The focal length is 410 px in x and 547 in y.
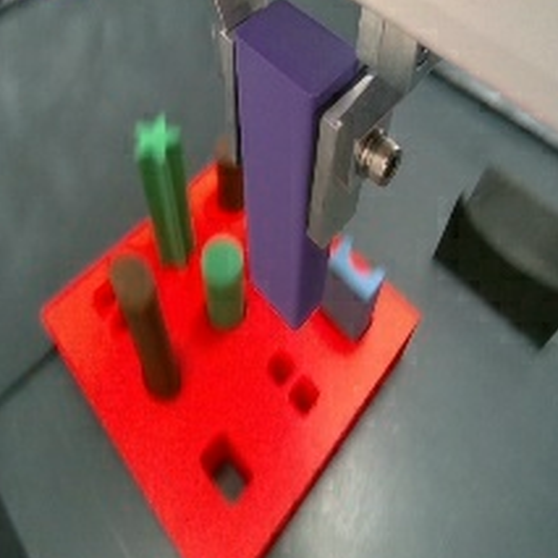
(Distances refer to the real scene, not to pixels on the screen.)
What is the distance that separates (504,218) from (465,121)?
0.474 ft

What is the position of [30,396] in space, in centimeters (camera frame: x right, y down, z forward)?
(-22.4, 8.0, 36.0)

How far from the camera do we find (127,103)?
0.402 m

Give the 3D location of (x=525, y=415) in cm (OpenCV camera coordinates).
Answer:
(22.1, 9.1, 37.7)

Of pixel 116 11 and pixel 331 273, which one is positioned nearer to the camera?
pixel 331 273

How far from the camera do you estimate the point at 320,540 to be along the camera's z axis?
32.4 centimetres

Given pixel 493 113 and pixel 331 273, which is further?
pixel 493 113

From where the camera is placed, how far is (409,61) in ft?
0.306

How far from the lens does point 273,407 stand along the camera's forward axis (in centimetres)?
31.7

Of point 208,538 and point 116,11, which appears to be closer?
point 208,538

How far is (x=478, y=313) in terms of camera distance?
1.386 feet

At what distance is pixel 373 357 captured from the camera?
339 mm

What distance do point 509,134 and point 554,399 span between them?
11.17 inches

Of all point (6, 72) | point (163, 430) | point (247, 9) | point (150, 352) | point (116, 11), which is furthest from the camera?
point (116, 11)

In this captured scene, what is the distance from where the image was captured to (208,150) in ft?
1.499

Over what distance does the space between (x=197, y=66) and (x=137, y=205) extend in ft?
0.439

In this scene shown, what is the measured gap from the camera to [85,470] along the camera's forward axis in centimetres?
33.6

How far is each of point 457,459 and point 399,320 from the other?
101 mm

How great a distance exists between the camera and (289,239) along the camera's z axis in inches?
6.04

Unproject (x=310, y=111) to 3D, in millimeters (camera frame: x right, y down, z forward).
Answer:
(9, -35, 113)

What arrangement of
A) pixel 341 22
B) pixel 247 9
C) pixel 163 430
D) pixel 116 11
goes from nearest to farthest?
pixel 247 9, pixel 163 430, pixel 116 11, pixel 341 22

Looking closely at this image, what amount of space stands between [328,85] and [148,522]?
0.302 metres

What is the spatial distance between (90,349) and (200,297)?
0.095m
